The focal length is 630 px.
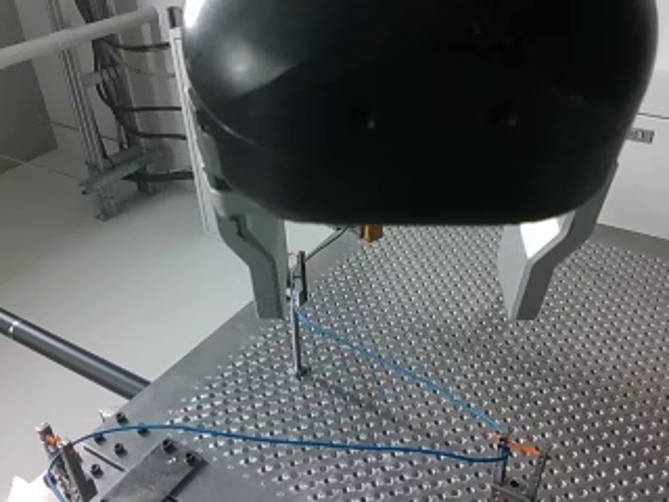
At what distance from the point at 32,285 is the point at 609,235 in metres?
1.818

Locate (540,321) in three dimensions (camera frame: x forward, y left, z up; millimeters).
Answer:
(800, -261, -89)

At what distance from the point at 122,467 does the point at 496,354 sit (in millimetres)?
428

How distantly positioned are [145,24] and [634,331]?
6.333ft

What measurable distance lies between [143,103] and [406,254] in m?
1.761

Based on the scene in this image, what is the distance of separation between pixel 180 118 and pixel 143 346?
3.115 feet

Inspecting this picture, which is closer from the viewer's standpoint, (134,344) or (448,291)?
(448,291)

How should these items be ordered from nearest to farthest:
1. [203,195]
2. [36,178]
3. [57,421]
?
[57,421] → [203,195] → [36,178]

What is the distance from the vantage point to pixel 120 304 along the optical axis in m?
2.004

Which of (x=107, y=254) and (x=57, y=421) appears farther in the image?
(x=107, y=254)

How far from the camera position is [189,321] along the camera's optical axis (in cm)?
191.9

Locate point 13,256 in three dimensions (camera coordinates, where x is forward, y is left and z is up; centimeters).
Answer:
(225.8, 112.3, -1.9)

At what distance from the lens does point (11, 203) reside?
2584mm

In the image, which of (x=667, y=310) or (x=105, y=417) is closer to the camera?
(x=105, y=417)

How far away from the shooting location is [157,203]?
2.544 meters

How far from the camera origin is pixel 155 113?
94.77 inches

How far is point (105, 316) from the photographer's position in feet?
6.410

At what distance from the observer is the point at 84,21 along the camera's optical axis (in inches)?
87.77

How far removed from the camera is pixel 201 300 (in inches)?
79.11

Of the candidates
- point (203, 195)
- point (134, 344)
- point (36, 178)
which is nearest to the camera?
point (134, 344)

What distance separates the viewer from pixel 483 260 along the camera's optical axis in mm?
917

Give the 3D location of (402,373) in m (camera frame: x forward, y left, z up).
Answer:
(0.725, -0.078, -0.141)

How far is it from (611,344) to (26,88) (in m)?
2.753
